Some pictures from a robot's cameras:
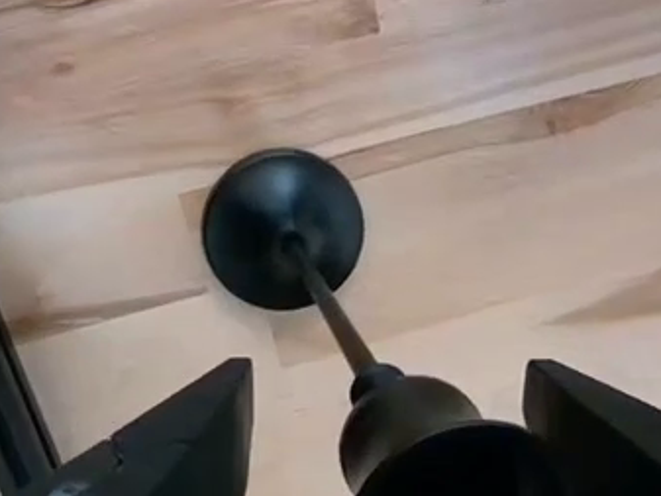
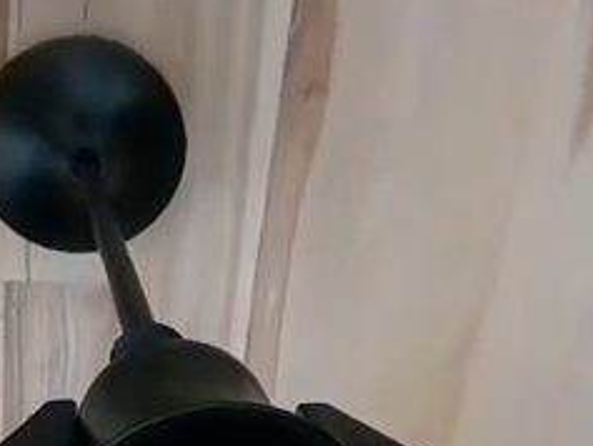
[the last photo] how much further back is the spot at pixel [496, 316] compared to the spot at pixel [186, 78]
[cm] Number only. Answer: 5.8
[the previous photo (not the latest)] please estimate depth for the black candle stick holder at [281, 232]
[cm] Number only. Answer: 26.8
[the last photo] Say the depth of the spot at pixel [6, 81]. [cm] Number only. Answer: 24.2
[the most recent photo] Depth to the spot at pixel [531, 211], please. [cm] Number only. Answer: 31.8
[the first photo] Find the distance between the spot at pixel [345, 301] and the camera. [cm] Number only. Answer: 29.5
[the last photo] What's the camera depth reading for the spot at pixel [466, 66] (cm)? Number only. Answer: 29.4
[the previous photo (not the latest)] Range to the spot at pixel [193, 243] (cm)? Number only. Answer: 27.5
